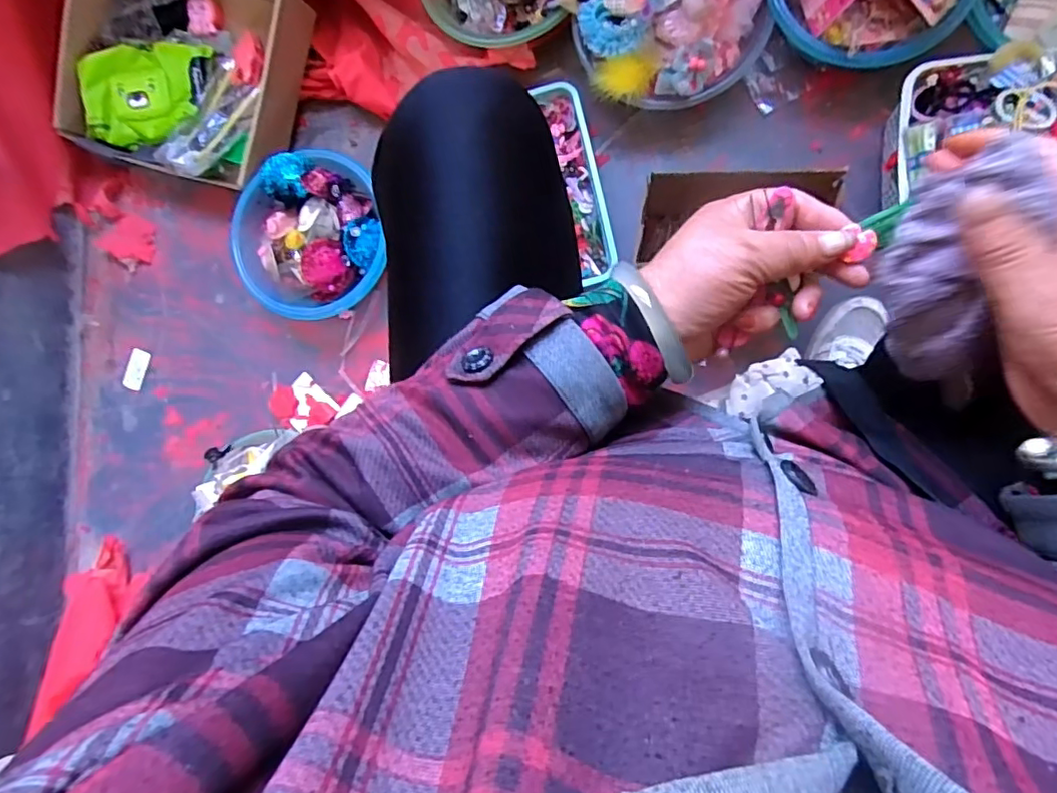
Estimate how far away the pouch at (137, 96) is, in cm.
83.2
